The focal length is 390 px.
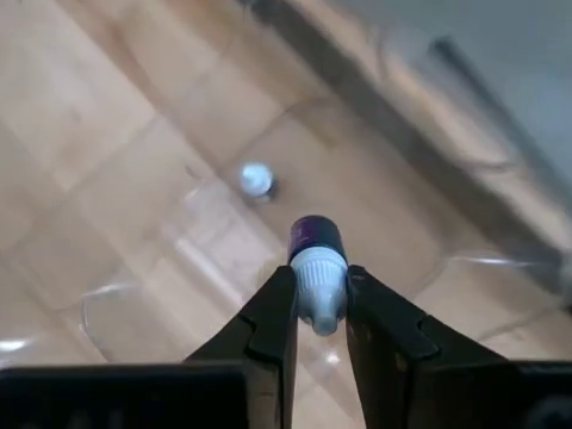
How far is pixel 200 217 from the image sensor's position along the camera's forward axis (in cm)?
26.4

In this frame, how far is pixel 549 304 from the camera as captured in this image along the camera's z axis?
23.6 centimetres

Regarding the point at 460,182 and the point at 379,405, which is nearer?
the point at 379,405

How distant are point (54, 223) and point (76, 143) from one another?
0.197ft

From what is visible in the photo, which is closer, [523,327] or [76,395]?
[76,395]

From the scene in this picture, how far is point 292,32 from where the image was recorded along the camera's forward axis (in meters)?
0.267

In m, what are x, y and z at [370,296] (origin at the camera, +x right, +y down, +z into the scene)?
(0.018, 0.018, 0.084)

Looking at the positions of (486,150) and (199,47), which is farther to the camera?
(199,47)

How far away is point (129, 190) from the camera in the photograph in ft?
0.891

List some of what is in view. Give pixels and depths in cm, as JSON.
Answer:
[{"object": "small bottle", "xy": [315, 257], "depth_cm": 10.6}]

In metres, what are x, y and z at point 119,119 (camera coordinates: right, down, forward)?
(-0.120, -0.069, 0.277)

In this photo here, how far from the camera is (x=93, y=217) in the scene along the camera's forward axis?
0.273m

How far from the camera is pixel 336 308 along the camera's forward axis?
96 mm

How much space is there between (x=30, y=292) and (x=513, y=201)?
330 mm

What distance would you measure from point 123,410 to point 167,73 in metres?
0.278

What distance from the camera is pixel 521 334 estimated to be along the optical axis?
0.775 ft

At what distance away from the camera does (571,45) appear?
0.250 metres

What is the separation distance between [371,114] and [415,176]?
0.164 ft
